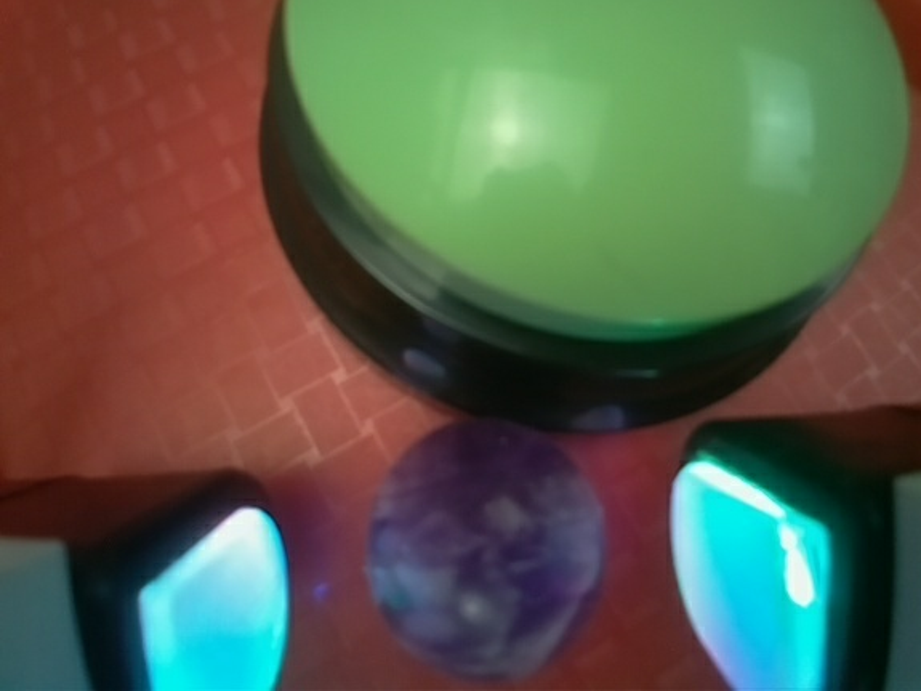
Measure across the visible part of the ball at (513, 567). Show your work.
Physical size ≈ 2.3 cm
Opposite edges: (388, 479), (581, 615)
Size in pixels = √((581 − 388)² + (615 − 479)²) = 236 px
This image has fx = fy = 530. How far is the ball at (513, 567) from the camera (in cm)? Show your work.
Depth = focal length × physical size ÷ size in pixels = 530 × 2.3 ÷ 236 = 5.2 cm
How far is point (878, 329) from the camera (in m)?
0.087
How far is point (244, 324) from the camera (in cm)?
7.8
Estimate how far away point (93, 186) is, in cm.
8.1
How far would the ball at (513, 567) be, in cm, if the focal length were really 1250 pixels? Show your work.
Depth = focal length × physical size ÷ size in pixels = 1250 × 2.3 ÷ 236 = 12.2 cm
